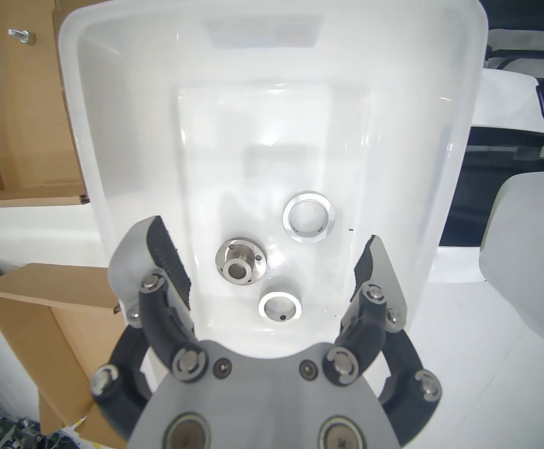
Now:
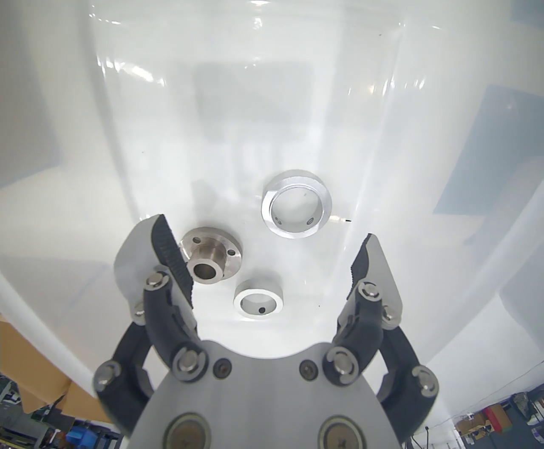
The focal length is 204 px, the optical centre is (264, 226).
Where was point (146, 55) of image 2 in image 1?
[210, 121]
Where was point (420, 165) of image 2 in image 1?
[400, 183]
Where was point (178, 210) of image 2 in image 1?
[219, 222]
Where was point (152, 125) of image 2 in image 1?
[209, 163]
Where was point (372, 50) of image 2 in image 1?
[351, 111]
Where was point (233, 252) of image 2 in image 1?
[259, 257]
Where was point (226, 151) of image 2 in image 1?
[257, 179]
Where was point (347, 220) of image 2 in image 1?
[350, 229]
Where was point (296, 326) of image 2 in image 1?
[315, 337]
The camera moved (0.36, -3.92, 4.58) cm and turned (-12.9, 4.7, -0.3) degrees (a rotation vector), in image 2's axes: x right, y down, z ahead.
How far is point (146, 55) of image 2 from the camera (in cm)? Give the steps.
Same point in image 1: (210, 121)
Lens distortion: too large to triangulate
Depth by eye: about 10.9 cm
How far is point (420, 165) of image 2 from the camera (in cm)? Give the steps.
Same point in image 1: (400, 183)
Lens distortion: too large to triangulate
Depth by eye: about 14.0 cm
